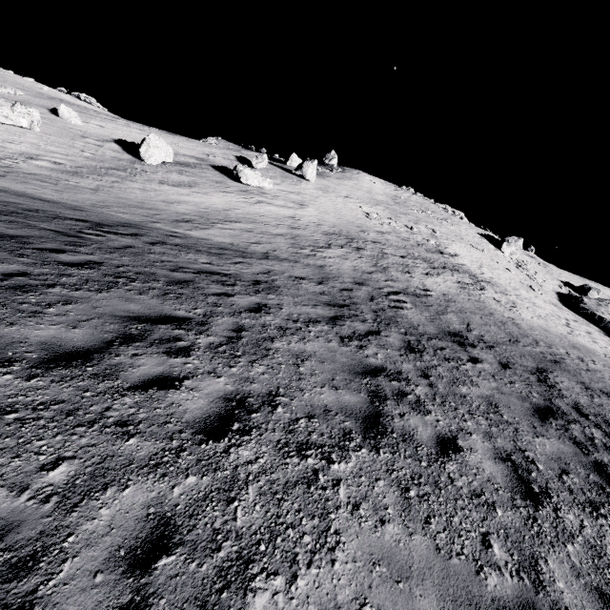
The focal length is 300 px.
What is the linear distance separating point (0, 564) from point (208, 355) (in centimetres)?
312

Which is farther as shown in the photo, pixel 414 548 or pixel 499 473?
pixel 499 473

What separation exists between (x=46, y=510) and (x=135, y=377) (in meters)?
1.77

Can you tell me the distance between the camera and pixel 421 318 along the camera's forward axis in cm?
1144

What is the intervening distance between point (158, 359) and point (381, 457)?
10.9 ft

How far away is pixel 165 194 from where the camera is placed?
63.4 feet

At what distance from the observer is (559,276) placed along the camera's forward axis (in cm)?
5291

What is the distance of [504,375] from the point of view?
822cm

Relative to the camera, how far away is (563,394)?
813 cm

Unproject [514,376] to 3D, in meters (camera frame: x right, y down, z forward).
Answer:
(5.69, 1.96, 8.29)

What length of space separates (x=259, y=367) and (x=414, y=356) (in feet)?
14.0

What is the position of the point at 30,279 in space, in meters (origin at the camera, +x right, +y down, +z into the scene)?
(-5.00, -0.46, 5.55)

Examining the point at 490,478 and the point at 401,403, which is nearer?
the point at 490,478

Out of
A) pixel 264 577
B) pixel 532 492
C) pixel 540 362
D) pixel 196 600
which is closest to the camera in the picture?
pixel 196 600

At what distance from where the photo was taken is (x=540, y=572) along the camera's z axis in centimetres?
295

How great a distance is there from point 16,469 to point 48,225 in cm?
952

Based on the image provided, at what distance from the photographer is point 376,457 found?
3789 mm

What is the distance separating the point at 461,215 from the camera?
58.7 meters

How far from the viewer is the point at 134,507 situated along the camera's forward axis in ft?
7.92

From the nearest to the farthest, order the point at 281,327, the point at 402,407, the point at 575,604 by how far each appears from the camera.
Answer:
1. the point at 575,604
2. the point at 402,407
3. the point at 281,327

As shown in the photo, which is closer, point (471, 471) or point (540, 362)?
point (471, 471)

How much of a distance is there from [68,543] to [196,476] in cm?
97

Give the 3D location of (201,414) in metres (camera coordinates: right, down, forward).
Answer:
(-1.22, 1.29, 3.60)
